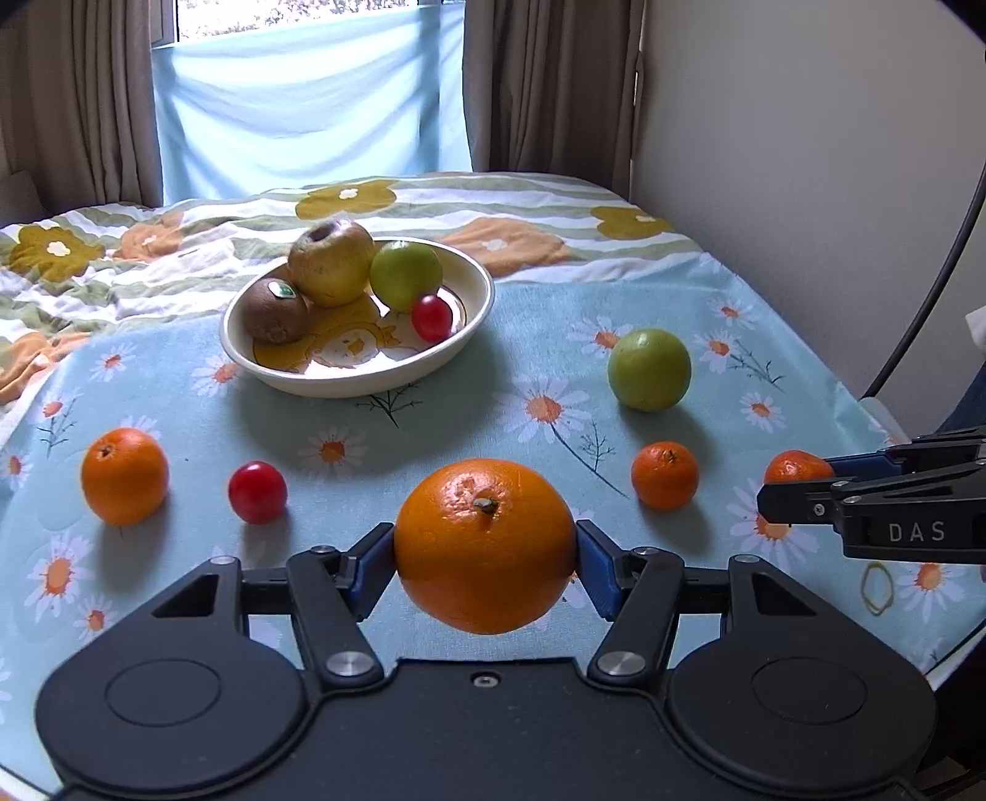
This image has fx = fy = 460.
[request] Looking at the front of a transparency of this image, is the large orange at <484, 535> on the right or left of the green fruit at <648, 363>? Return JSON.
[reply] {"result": "left"}
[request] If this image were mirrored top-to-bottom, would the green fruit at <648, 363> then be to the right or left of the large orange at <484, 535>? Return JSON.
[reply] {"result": "right"}
